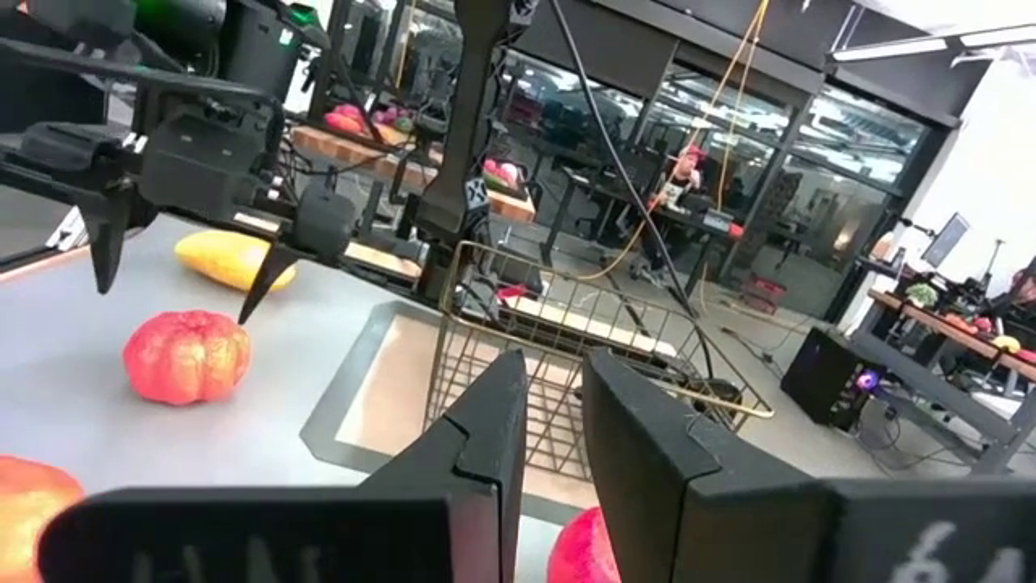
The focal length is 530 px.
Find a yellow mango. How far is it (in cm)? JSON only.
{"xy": [224, 253], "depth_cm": 53.7}
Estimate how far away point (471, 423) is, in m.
0.072
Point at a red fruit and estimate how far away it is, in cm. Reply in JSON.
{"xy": [580, 548], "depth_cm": 30.1}
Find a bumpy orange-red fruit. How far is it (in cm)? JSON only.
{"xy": [185, 353], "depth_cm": 35.5}
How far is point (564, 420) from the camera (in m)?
0.534
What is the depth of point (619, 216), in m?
4.843
